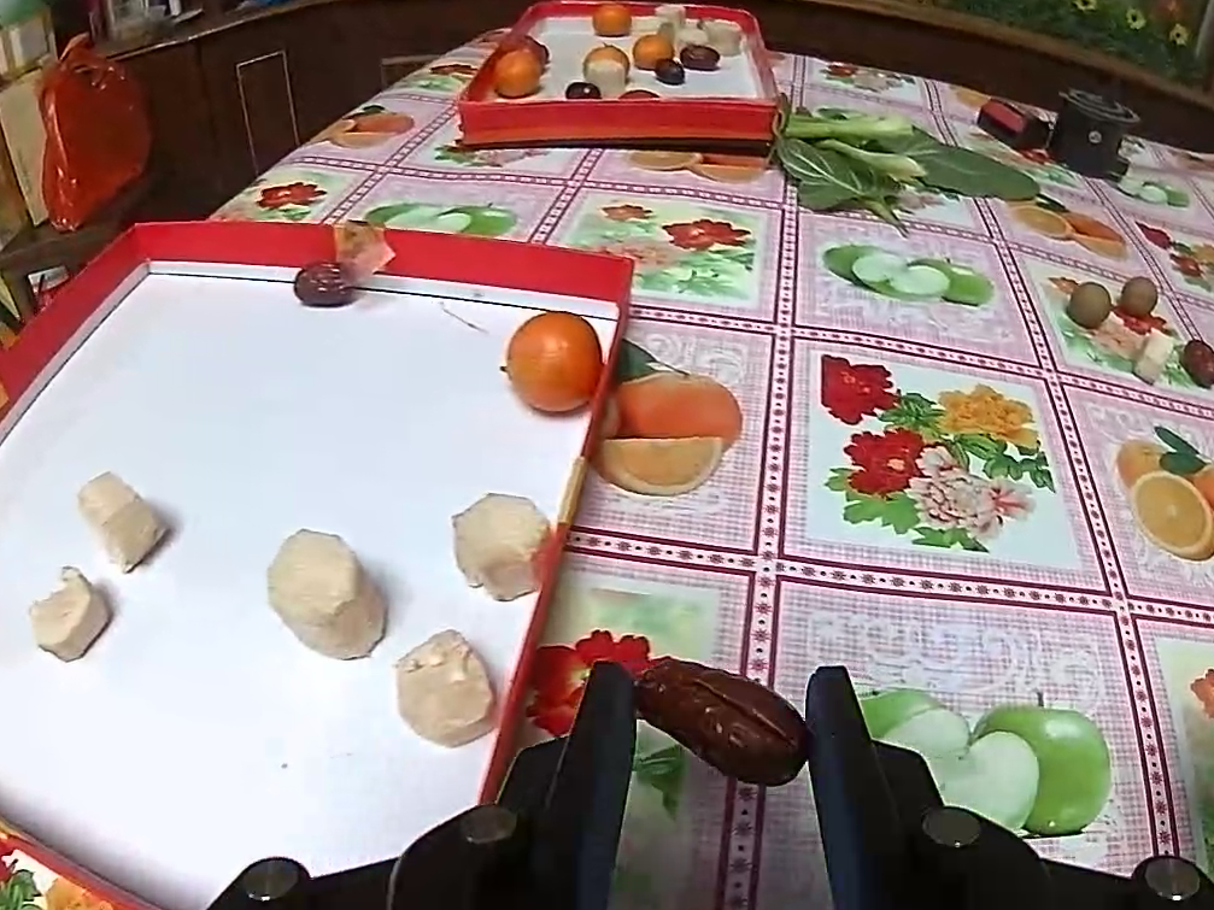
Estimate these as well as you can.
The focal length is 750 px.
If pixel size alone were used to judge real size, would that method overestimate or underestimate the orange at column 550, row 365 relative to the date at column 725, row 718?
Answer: underestimate
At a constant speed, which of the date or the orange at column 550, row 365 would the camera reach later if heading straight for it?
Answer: the orange
